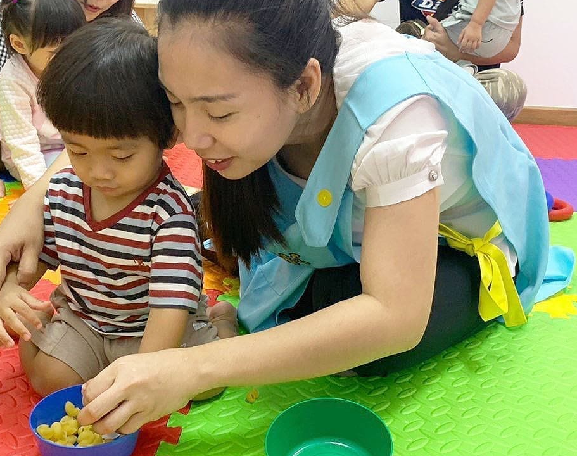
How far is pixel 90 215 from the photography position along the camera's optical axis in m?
0.91

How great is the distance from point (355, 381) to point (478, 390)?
186 millimetres

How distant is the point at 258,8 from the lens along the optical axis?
0.70 meters

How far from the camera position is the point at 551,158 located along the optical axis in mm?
2424

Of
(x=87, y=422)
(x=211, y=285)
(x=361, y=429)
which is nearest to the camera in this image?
(x=87, y=422)

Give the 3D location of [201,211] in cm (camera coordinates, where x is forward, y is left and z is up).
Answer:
(114, 15, 3)

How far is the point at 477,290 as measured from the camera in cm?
112

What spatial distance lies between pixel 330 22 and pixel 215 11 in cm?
17

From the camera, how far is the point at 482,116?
38.3 inches

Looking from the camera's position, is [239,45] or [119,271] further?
[119,271]

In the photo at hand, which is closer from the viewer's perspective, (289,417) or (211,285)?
(289,417)

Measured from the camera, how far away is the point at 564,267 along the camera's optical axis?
142 centimetres

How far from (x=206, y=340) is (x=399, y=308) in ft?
1.08

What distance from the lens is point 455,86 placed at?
93 centimetres

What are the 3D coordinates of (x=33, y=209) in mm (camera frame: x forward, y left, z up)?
(960, 380, 28)

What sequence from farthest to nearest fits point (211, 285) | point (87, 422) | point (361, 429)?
1. point (211, 285)
2. point (361, 429)
3. point (87, 422)

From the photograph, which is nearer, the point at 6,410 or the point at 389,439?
the point at 389,439

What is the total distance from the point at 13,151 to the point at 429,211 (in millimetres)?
1364

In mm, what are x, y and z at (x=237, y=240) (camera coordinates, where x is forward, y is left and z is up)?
(1016, 80, -20)

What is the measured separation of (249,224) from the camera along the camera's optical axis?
0.98 meters

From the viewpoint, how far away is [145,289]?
0.93 meters

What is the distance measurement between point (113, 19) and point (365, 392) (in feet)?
2.14

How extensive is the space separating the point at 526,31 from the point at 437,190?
2.35m
